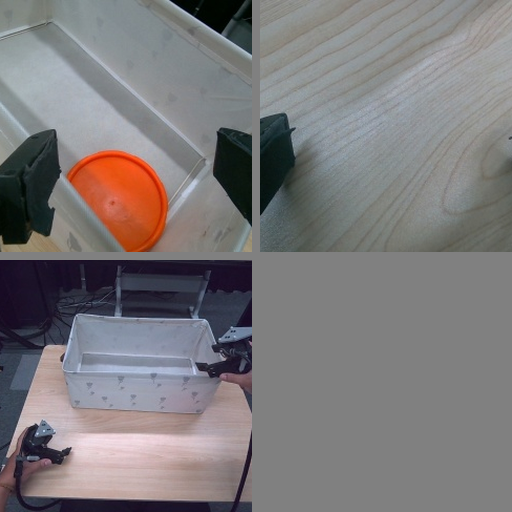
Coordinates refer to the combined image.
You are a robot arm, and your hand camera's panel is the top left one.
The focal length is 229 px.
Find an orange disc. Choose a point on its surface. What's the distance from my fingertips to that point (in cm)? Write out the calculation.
Where the fingertips would meet: at (136, 139), depth ~ 11.2 cm
Orange disc: at (119, 197), depth ~ 33.0 cm
Forward = object depth - fingertip depth = 33.0 - 11.2 = 21.8 cm
Right of the fingertips ~ -0.8 cm
Down from the fingertips ~ 9.8 cm
Distance = sqrt(forward**2 + right**2 + down**2) = sqrt(21.8**2 + (-0.8)**2 + 9.8**2) = 23.9 cm
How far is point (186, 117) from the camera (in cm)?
39.9
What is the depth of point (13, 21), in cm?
45.2
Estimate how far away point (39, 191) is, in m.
0.077
